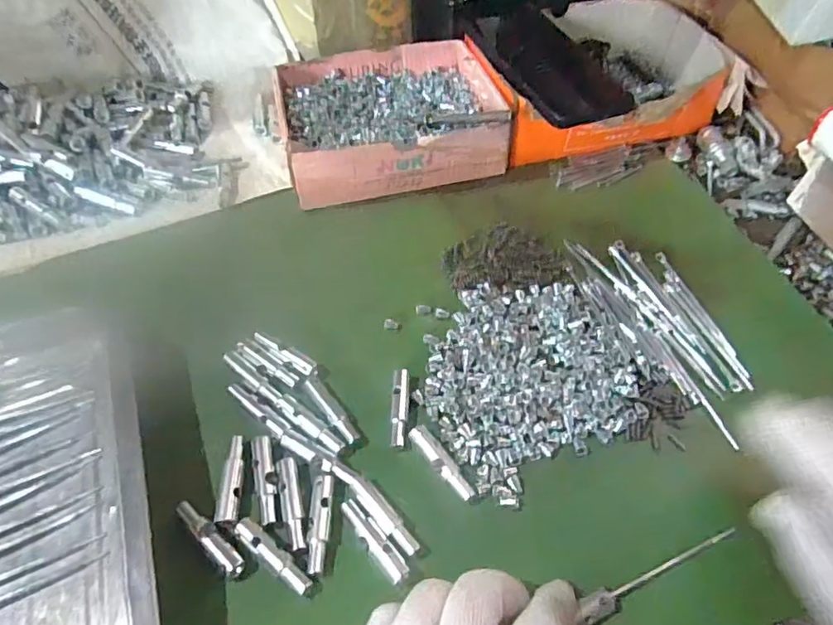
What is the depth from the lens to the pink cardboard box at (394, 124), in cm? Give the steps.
Opposite edges: (286, 150), (510, 110)
True span across the line of sight ≈ 19.2 cm
Span in the image = √((510 − 286)² + (150 − 110)²) = 228 px
Focal length ≈ 570 px
Distance from the camera = focal length × true span ÷ span in the image = 570 × 19.2 ÷ 228 = 48.0 cm
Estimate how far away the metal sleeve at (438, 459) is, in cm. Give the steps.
Opposite edges: (413, 428), (473, 500)
True span across the line of sight ≈ 5.4 cm
Span in the image = √((473 − 413)² + (500 − 428)²) = 94 px
Distance from the camera = focal length × true span ÷ span in the image = 570 × 5.4 ÷ 94 = 32.7 cm
